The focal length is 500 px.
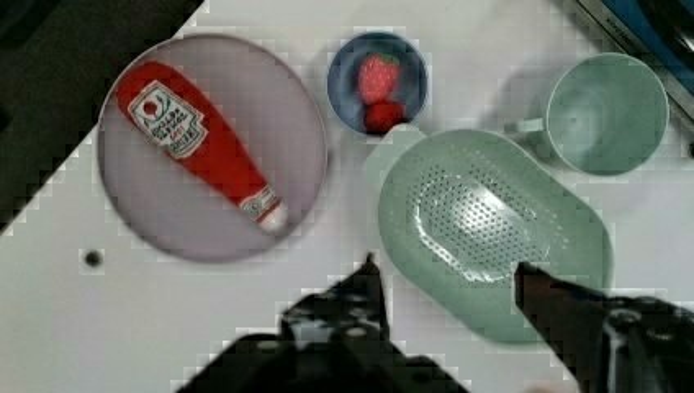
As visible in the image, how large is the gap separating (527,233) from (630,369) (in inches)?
16.76

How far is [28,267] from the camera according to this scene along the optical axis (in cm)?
57.0

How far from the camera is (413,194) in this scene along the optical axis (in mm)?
523

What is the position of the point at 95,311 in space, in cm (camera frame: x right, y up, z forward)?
(-29.1, -13.6, 57.0)

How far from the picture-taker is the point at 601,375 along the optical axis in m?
0.126

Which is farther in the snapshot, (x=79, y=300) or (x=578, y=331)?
(x=79, y=300)

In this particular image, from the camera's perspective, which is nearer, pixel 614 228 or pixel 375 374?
pixel 375 374

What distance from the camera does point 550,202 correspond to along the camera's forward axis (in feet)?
1.648

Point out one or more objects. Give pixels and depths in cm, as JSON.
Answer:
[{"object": "strainer", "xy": [491, 221], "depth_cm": 52.9}]

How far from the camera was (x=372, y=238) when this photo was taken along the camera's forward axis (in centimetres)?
57.5

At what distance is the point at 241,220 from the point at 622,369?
1.596 feet

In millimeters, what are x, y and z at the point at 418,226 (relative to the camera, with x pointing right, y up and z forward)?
(66, -37, 527)

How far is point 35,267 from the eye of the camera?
1.871 feet

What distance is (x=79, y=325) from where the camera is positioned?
22.40 inches

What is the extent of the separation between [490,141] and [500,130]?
98mm

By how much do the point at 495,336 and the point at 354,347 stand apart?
430 millimetres

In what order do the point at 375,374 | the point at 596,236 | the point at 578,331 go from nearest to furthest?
the point at 375,374
the point at 578,331
the point at 596,236

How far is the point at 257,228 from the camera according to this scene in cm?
56.5
